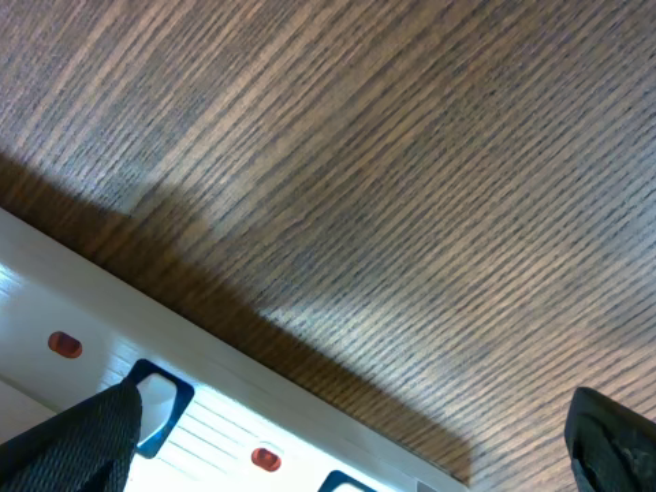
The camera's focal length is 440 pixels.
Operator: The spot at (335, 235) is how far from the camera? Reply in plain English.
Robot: Around 108 mm.
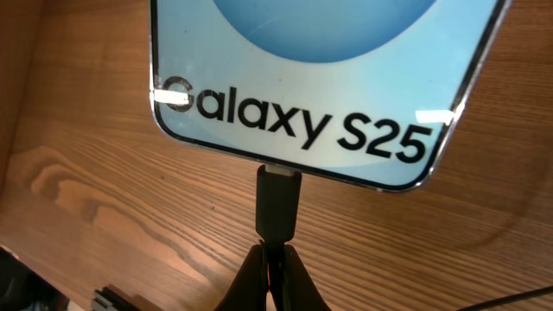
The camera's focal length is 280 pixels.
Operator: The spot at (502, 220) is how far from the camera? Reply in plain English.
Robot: Around 244 mm.
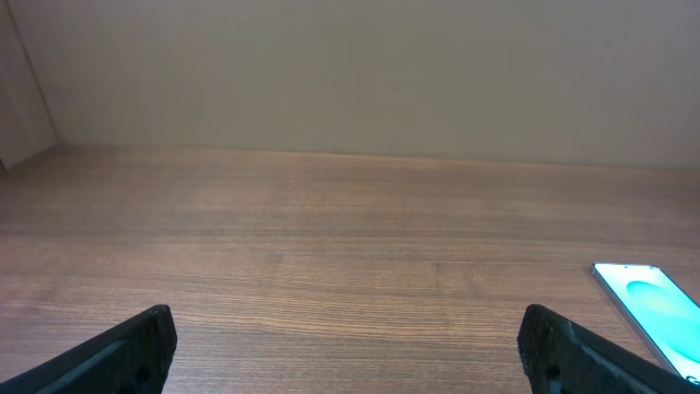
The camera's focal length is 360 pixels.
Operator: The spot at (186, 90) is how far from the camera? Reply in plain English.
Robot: Around 588 mm.
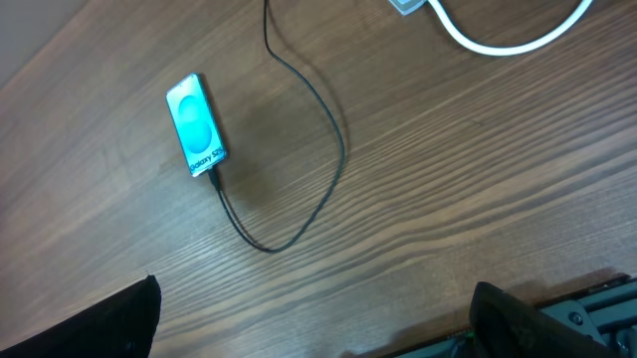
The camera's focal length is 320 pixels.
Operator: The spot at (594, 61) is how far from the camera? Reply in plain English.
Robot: Around 315 mm.
